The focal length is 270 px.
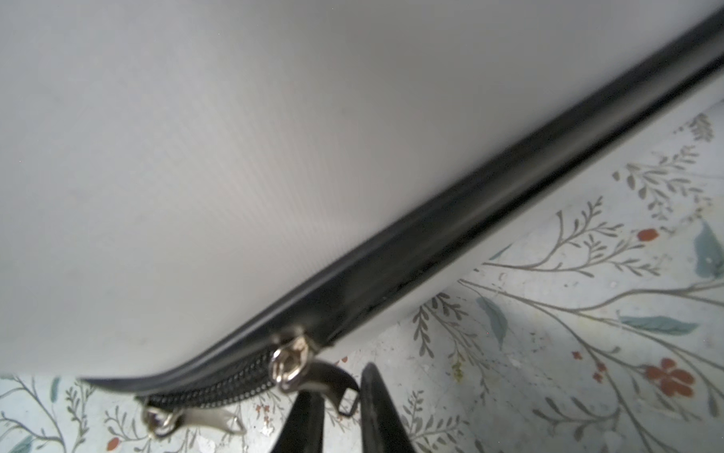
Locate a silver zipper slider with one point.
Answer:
(290, 364)

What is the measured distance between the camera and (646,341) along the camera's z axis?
0.142m

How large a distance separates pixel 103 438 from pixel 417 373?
23.1 centimetres

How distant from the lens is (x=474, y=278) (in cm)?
17.2

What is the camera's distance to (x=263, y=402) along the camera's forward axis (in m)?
0.169

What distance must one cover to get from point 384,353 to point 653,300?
141mm

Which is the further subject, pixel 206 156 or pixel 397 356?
pixel 397 356

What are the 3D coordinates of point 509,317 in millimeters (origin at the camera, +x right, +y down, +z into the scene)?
(83, 48, 159)

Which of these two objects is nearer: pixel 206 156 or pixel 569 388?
pixel 206 156

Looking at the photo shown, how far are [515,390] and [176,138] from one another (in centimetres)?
17.6

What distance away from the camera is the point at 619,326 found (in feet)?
0.481

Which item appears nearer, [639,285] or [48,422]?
[639,285]

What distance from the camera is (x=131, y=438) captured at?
178 millimetres

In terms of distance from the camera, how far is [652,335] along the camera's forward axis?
0.468 ft

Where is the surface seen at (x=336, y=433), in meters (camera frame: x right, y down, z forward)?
(-0.015, 0.111, 0.154)

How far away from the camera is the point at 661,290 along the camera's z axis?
0.490 feet

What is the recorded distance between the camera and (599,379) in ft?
0.459

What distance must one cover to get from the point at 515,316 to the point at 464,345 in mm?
33
